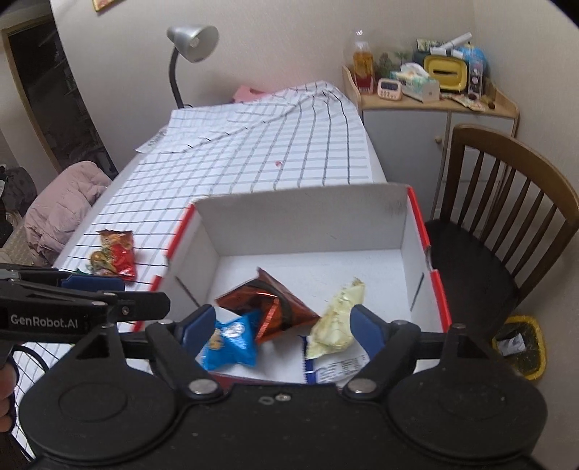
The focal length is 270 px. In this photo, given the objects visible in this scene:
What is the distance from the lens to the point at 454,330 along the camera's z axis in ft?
0.259

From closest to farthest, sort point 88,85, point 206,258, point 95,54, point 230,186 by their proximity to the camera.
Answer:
point 206,258 < point 230,186 < point 95,54 < point 88,85

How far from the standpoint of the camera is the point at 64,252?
53.3 centimetres

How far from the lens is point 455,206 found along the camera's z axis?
2.568 feet

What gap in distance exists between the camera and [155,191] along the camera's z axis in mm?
614

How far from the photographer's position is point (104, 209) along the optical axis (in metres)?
0.623

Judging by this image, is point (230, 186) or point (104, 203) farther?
point (104, 203)

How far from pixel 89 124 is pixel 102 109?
2295 millimetres

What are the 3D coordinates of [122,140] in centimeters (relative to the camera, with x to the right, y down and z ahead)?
(-85.0, -55.9, 115.5)

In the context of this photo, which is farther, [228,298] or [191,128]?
[191,128]

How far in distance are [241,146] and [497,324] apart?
0.824 m

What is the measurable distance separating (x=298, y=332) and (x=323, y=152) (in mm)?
422

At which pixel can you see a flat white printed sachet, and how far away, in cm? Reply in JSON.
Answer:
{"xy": [340, 366], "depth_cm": 24.8}

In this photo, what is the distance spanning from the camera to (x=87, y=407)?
3.9 centimetres

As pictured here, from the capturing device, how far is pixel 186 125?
872 mm

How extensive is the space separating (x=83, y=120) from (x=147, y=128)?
8.145 feet

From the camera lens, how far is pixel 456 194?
2.485 feet

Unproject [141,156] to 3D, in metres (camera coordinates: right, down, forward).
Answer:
(-0.513, -0.323, 0.834)
